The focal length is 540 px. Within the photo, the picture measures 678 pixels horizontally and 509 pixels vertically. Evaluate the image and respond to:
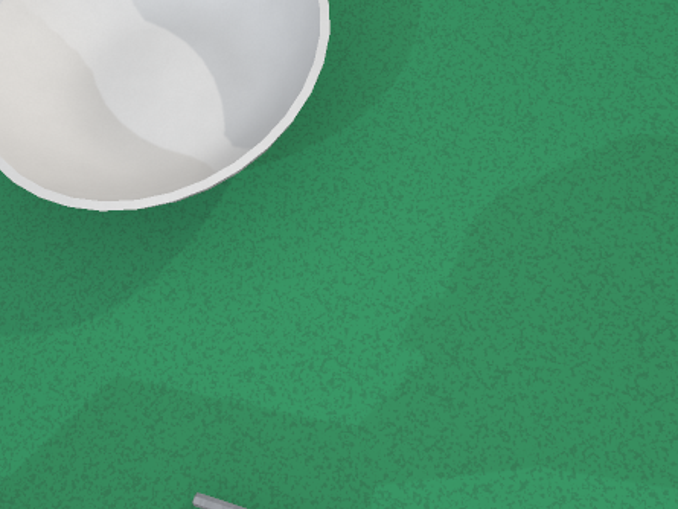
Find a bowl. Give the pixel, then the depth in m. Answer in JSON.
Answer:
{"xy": [140, 83], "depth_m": 0.195}

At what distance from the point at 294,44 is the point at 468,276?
97 mm

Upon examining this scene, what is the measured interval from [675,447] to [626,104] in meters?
0.105

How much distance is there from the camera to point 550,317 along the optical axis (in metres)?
0.161

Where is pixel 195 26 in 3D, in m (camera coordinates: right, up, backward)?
(-0.055, 0.087, -0.201)

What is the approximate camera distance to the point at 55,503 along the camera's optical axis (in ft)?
0.501

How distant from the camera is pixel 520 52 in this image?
191 mm

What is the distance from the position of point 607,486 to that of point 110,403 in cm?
14.2

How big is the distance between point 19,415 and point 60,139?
3.68 inches

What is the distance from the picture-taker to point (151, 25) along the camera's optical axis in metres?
0.203

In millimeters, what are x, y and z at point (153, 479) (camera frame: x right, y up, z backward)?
(-54, -66, -153)

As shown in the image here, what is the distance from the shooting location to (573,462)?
0.485ft

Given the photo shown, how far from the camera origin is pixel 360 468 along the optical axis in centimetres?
15.1

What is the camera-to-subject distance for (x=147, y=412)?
16.0 cm

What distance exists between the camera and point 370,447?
0.500 ft

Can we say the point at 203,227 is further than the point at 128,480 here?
Yes
